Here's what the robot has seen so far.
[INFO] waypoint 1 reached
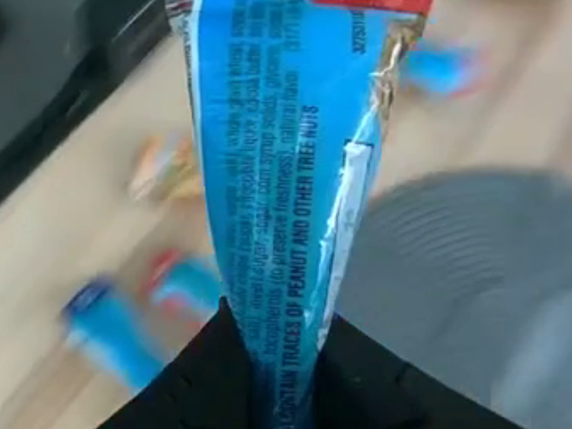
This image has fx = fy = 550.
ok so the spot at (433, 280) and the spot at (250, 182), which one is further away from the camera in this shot spot at (433, 280)
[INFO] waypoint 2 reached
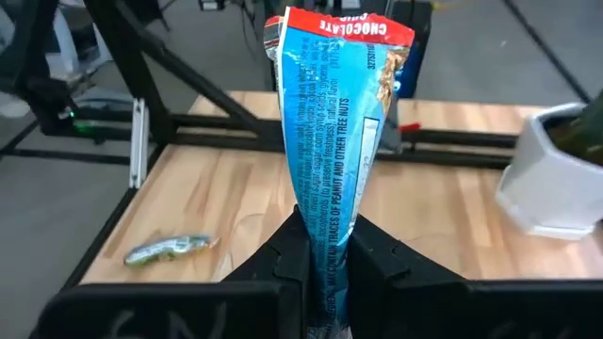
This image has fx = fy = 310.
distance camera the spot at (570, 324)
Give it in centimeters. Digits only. 3.6
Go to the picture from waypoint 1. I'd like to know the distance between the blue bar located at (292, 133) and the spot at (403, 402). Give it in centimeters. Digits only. 3.7
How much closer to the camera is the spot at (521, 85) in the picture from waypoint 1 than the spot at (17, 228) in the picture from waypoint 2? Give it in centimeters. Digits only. 108.3
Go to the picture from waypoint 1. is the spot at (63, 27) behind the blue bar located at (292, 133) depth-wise yes
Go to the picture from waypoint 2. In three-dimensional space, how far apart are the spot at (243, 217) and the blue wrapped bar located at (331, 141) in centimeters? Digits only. 42.1
